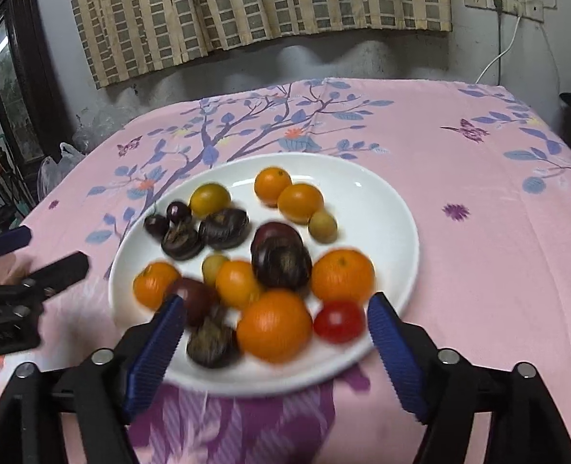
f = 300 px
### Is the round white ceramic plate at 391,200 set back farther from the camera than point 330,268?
Yes.

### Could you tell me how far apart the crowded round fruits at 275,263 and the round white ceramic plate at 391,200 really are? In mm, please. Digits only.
118

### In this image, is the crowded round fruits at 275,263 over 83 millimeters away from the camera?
Yes.

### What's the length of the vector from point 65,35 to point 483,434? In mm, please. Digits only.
1818

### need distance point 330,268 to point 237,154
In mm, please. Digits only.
273

